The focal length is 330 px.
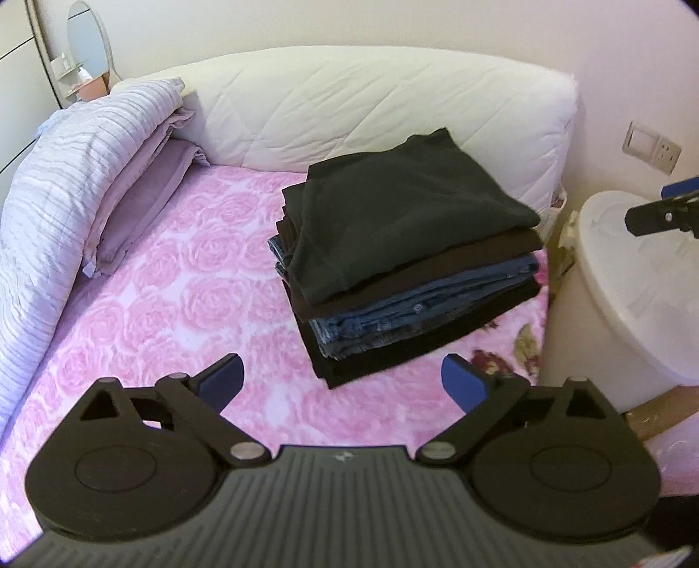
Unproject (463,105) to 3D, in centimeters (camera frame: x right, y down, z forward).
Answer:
(21.0, -31.4, 49.0)

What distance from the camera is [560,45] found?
1.398 ft

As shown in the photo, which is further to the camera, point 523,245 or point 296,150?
point 296,150

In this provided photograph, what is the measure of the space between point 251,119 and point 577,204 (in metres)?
0.84

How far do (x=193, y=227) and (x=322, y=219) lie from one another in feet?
1.39

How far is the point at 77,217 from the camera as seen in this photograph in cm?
46.7

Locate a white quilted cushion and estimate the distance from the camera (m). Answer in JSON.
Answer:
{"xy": [371, 101], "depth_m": 0.545}

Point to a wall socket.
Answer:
(651, 147)

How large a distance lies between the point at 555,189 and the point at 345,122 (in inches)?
18.17

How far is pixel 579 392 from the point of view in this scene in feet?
0.25

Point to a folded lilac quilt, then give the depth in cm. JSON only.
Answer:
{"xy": [88, 175], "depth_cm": 46.7}

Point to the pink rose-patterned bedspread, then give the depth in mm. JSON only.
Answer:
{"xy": [175, 284], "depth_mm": 581}

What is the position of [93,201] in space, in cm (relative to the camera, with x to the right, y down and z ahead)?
(-50.7, -16.1, 49.1)

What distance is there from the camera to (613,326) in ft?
1.30

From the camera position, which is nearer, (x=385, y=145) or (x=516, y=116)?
(x=516, y=116)

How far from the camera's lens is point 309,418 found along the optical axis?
1.330 feet

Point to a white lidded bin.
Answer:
(634, 284)

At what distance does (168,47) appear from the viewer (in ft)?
2.48

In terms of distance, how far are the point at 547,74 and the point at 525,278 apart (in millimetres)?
407

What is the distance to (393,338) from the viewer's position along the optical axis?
1.301 feet

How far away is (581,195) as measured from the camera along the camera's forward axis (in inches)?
25.83

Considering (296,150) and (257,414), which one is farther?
(296,150)
